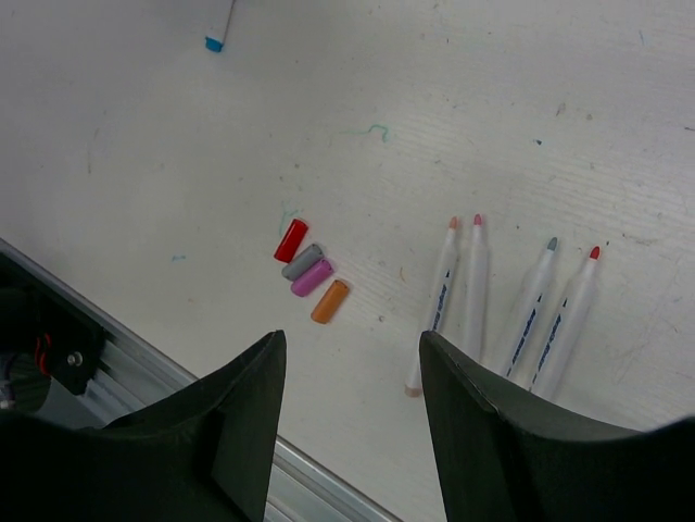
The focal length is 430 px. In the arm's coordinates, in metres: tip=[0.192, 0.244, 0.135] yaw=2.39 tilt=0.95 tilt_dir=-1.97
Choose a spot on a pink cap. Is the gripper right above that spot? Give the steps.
Pink cap: pixel (319, 272)
Spot straight below the gripper: (438, 296)
Offset right in the picture ~ -0.082 m
Offset up in the picture ~ 0.013 m
Picture right, in the arm's axes = (cos(yaw), sin(yaw)) = (cos(2.39), sin(2.39)) = (-0.731, 0.683)
Picture up, in the arm's axes = (-sin(yaw), cos(yaw)) = (-0.683, -0.731)
Move = offset right * picture right + offset up * picture up = -0.082 * (-0.731, 0.683) + 0.013 * (-0.683, -0.731) = (0.051, -0.066) m
Goal = tip + move = (0.192, 0.244) + (0.051, -0.066) = (0.243, 0.178) m
Length of the move = sqrt(0.051**2 + (-0.066)**2) = 0.083 m
Lined up (within 0.02 m)? 0.083 >= 0.02, so no
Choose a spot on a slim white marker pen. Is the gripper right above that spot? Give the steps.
Slim white marker pen: pixel (529, 303)
Spot straight below the gripper: (438, 296)
Offset right in the picture ~ 0.049 m
Offset up in the picture ~ -0.003 m
Picture right, in the arm's axes = (cos(yaw), sin(yaw)) = (cos(2.39), sin(2.39)) = (-0.731, 0.683)
Picture up, in the arm's axes = (-sin(yaw), cos(yaw)) = (-0.683, -0.731)
Move = offset right * picture right + offset up * picture up = 0.049 * (-0.731, 0.683) + (-0.003) * (-0.683, -0.731) = (-0.034, 0.036) m
Goal = tip + move = (0.192, 0.244) + (-0.034, 0.036) = (0.158, 0.280) m
Length of the move = sqrt((-0.034)**2 + 0.036**2) = 0.050 m
Lined up (within 0.02 m)? 0.050 >= 0.02, so no
